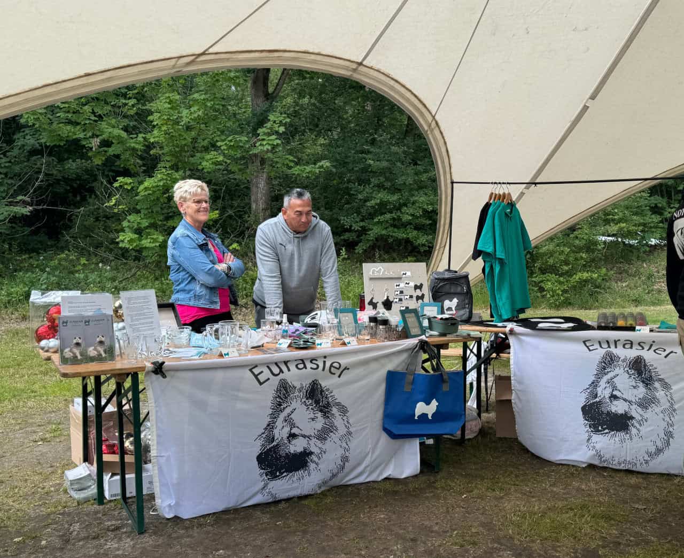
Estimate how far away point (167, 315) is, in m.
3.697
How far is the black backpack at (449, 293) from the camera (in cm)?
469.9
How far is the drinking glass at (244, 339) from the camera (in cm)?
345.3
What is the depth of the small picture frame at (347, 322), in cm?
388.1
